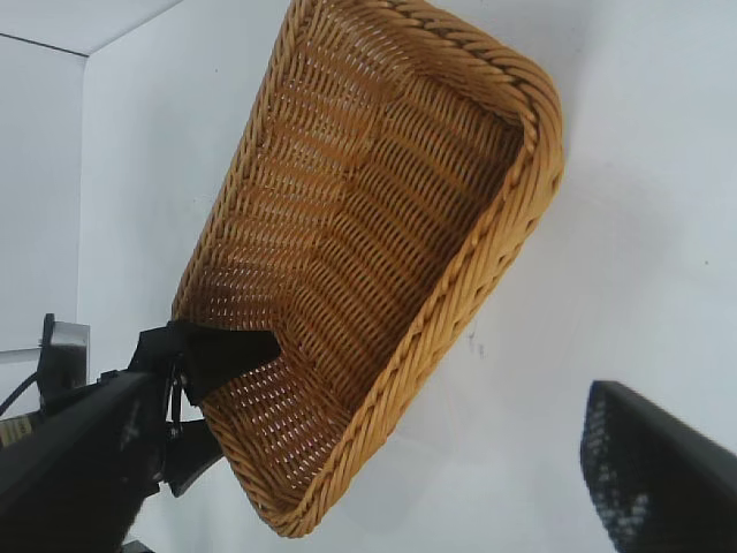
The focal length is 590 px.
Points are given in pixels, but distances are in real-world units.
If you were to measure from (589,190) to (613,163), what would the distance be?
17 millimetres

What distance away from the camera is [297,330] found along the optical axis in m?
0.427

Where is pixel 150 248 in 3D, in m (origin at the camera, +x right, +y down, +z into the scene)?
(-0.218, -0.014, 0.584)

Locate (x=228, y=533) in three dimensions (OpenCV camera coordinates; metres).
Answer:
(-0.115, 0.219, 0.479)

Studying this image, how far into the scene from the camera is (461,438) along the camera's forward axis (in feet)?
1.119

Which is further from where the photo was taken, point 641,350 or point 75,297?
point 75,297

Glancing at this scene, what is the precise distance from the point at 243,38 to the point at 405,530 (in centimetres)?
40.2

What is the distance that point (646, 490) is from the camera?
9.9 cm

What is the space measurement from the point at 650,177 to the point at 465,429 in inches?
6.56

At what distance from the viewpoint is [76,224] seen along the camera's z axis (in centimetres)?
72.4

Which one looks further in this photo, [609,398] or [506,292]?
[506,292]

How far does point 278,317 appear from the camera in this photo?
1.419 ft

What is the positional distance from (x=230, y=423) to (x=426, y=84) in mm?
240

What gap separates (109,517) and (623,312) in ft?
0.812

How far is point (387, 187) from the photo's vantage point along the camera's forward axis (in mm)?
379

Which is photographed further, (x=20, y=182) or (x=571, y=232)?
(x=20, y=182)

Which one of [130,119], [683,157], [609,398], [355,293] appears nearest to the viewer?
[609,398]

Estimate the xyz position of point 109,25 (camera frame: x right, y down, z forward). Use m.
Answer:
(-0.282, -0.255, 0.642)

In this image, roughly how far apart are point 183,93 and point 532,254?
1.277ft

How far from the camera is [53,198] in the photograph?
70.6 cm

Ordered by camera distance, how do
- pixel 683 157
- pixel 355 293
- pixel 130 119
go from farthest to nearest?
pixel 130 119 → pixel 355 293 → pixel 683 157

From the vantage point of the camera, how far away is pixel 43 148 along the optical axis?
2.280 feet

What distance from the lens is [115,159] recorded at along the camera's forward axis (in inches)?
25.18
